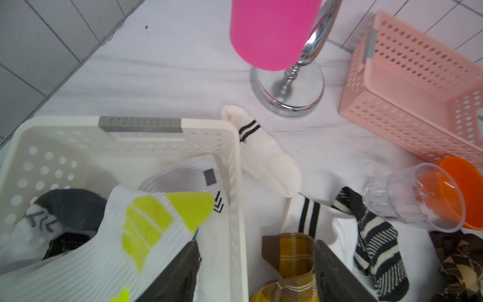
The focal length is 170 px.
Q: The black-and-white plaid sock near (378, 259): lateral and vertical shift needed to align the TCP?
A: 18.3cm to the right and 15.0cm down
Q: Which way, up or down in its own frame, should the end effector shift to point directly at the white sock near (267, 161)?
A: down
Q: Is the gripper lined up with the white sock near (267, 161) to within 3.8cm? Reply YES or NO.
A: NO
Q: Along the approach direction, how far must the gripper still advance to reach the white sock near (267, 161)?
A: approx. 17.1cm
